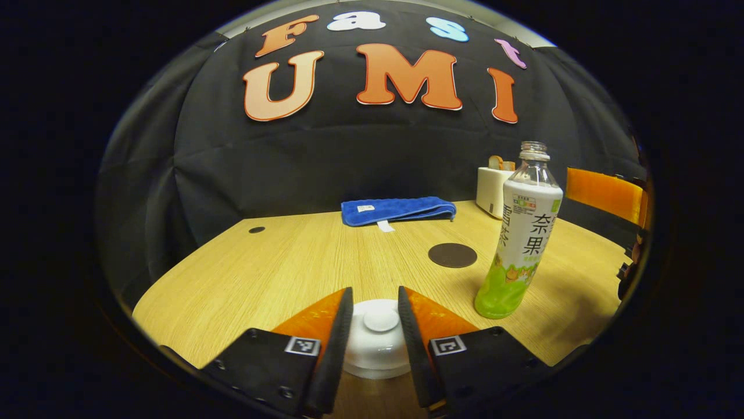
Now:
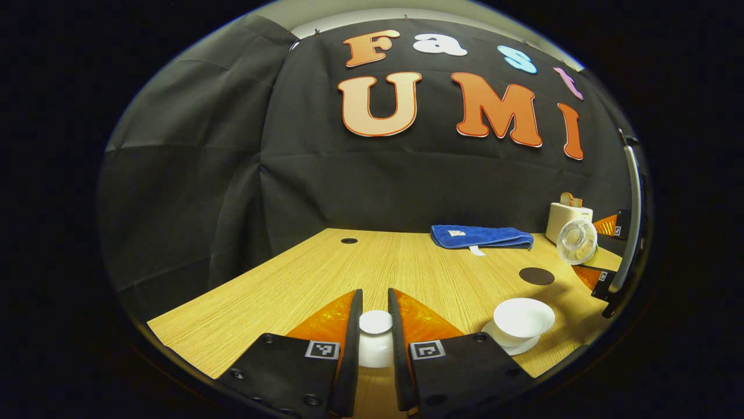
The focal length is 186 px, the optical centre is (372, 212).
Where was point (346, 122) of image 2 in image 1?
[247, 110]
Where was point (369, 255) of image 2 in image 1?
[266, 243]
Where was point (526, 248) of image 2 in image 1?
[448, 219]
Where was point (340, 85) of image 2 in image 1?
[245, 75]
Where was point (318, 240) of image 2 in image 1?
[229, 233]
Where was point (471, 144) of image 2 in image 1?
[375, 113]
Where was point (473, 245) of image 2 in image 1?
[382, 220]
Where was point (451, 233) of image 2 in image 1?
[359, 208]
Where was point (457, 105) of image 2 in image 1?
[360, 75]
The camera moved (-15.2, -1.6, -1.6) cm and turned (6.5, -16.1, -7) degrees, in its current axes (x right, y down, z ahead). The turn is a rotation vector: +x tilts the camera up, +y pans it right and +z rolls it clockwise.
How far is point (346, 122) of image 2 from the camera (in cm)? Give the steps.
Match in image 1: (247, 110)
Lens distortion: too large to triangulate
Depth by eye ≈ 59.3 cm
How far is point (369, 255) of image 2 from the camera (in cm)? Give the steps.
Match in image 1: (266, 243)
Lens distortion: too large to triangulate
Depth by eye ≈ 50.1 cm
